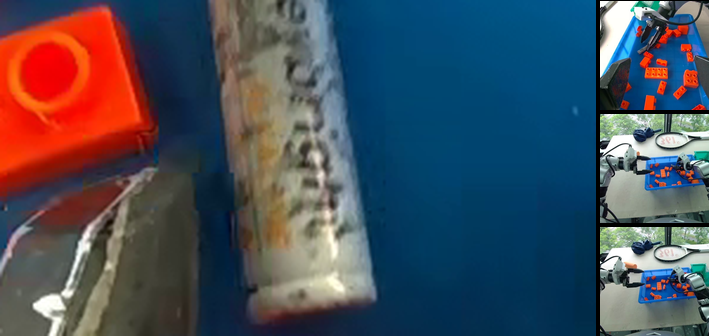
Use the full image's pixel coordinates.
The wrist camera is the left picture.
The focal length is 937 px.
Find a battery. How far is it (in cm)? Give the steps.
Pixel: (289, 105)
Opposite edges: (224, 109), (343, 90)
Size in the image = sqrt((343 - 224)^2 + (109 - 90)^2) = 121 px
True size: about 1.4 cm
Distance from the camera = focal length * true size / size in the image = 937 * 1.4 / 121 = 10.8 cm
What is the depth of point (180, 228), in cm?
9.7
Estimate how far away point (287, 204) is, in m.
0.100
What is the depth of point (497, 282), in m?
0.103
